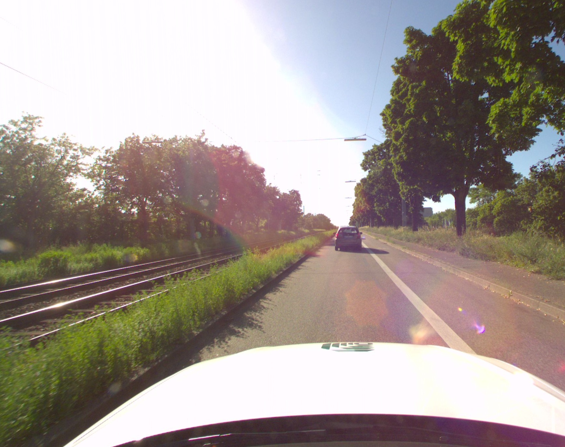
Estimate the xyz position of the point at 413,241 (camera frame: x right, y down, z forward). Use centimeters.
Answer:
(996, 135, 2239)

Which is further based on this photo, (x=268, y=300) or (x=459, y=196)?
(x=459, y=196)

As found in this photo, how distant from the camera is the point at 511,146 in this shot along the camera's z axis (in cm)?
1424

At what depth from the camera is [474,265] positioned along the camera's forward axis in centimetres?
962

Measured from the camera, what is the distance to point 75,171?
27660 millimetres

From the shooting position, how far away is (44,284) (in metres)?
10.8

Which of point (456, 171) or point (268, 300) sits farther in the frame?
point (456, 171)

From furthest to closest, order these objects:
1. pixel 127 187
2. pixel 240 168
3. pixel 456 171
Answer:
pixel 240 168
pixel 127 187
pixel 456 171

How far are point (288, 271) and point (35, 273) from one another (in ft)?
26.5

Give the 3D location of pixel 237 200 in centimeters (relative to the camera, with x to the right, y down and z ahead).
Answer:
(-622, -346, 4954)

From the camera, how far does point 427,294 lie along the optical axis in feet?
20.8

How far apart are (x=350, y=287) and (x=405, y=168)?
1129 centimetres

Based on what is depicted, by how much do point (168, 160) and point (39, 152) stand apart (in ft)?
41.9

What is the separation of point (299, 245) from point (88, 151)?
2211 centimetres

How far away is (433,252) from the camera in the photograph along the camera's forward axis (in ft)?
48.0

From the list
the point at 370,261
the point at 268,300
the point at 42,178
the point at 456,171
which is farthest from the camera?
the point at 42,178

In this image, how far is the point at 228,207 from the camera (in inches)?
1901

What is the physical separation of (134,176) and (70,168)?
26.2 ft

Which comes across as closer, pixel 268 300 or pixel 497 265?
pixel 268 300

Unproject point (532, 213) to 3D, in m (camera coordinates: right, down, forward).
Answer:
(13.63, -0.55, 14.91)

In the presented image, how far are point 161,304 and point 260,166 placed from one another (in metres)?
47.8

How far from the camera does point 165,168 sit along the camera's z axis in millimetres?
37876

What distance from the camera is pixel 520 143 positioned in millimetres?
16381
